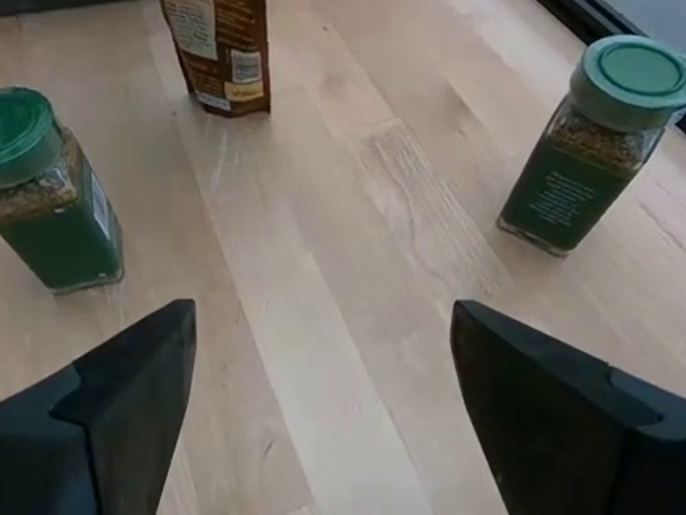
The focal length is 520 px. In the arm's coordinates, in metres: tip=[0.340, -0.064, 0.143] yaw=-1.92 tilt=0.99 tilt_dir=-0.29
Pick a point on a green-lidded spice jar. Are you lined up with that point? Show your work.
Green-lidded spice jar: pixel (635, 82)
Spot straight below the gripper: (330, 467)
Error right in the image ≈ 0.128 m
Error up in the image ≈ 0.117 m
Image right, in the arm's axes = (cos(yaw), sin(yaw)) = (cos(-1.92), sin(-1.92)) = (-0.342, -0.940)
Image up, in the arm's axes = (-sin(yaw), cos(yaw)) = (0.940, -0.342)
Move = error right × image right + error up × image up = 0.128 × (-0.342, -0.940) + 0.117 × (0.940, -0.342) = (0.066, -0.160) m
Goal = tip + move = (0.340, -0.064) + (0.066, -0.160) = (0.406, -0.224) m
Distance to move = √(0.066² + (-0.160)²) = 0.173 m
Lined up (within 0.02 m)? 0.173 ≥ 0.02, so no
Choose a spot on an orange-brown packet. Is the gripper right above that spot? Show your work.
Orange-brown packet: pixel (216, 19)
Spot straight below the gripper: (330, 467)
Error right in the image ≈ -0.050 m
Error up in the image ≈ 0.222 m
Image right, in the arm's axes = (cos(yaw), sin(yaw)) = (cos(-1.92), sin(-1.92)) = (-0.342, -0.940)
Image up, in the arm's axes = (-sin(yaw), cos(yaw)) = (0.940, -0.342)
Move = error right × image right + error up × image up = -0.050 × (-0.342, -0.940) + 0.222 × (0.940, -0.342) = (0.226, -0.029) m
Goal = tip + move = (0.340, -0.064) + (0.226, -0.029) = (0.566, -0.093) m
Distance to move = √(0.226² + (-0.029)²) = 0.228 m
Lined up (within 0.02 m)? 0.228 ≥ 0.02, so no
